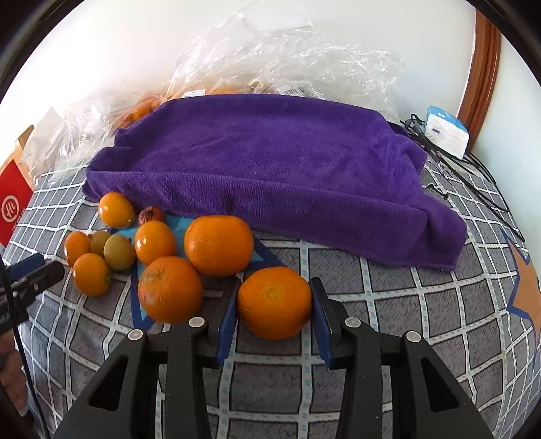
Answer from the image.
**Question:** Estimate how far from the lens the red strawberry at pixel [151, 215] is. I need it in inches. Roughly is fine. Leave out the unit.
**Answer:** 5

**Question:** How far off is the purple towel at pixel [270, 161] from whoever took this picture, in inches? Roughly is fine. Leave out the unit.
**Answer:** 8

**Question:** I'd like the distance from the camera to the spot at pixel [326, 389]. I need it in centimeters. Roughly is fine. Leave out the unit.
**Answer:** 9

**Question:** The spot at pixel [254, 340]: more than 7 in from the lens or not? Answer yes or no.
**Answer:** No

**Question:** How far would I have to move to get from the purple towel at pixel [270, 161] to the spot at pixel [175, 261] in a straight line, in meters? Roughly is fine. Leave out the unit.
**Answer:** 0.13

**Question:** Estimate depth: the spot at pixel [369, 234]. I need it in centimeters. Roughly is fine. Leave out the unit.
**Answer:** 13

